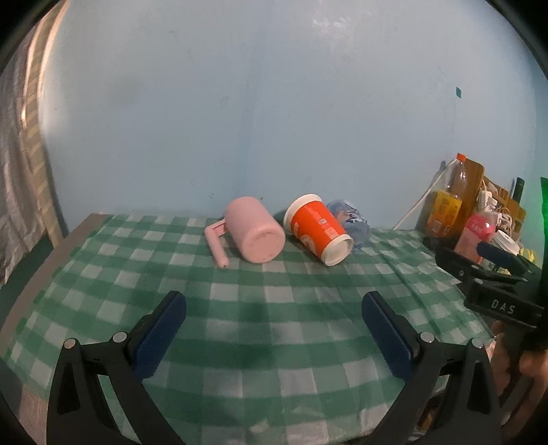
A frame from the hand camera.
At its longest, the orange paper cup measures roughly 13.2 centimeters.
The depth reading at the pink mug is 29.9 centimeters.
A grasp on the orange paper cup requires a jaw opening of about 6.9 centimeters.
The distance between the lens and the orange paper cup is 34.6 centimeters.
